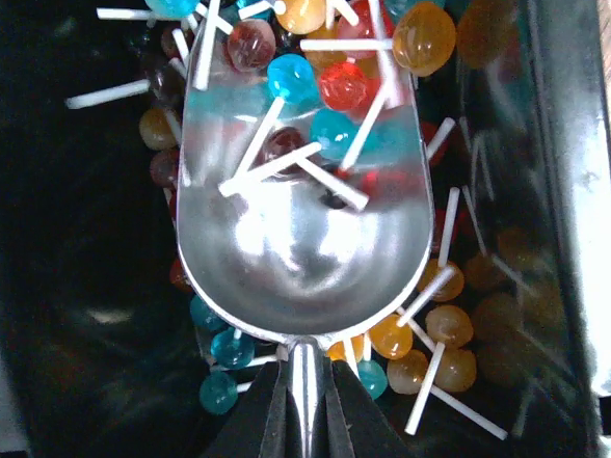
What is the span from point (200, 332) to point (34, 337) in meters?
0.071

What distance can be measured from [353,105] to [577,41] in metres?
0.059

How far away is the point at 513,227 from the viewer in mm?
82

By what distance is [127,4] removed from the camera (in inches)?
5.08

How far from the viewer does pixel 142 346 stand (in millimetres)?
119

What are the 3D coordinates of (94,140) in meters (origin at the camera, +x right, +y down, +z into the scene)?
(-0.058, -0.024, 0.111)

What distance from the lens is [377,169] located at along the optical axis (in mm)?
106

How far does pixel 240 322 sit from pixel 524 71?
70 millimetres

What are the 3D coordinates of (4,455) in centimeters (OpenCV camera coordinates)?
(-5.9, 4.4, 7.8)

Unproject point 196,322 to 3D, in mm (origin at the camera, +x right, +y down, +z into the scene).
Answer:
(-39, 33, 144)

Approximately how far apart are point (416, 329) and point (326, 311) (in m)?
0.054

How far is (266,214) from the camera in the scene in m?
0.105

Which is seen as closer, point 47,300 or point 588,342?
point 588,342

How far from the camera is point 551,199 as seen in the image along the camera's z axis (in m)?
0.064

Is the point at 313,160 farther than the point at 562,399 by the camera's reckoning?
Yes

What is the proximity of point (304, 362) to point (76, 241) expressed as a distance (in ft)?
0.211

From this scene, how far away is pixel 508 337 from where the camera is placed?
0.096 meters

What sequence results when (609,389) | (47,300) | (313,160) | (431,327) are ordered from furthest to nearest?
(431,327), (313,160), (47,300), (609,389)

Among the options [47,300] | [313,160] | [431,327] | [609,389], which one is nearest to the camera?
[609,389]

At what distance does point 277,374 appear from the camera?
0.083 metres

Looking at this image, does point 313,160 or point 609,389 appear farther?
point 313,160

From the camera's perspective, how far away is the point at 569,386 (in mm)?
70
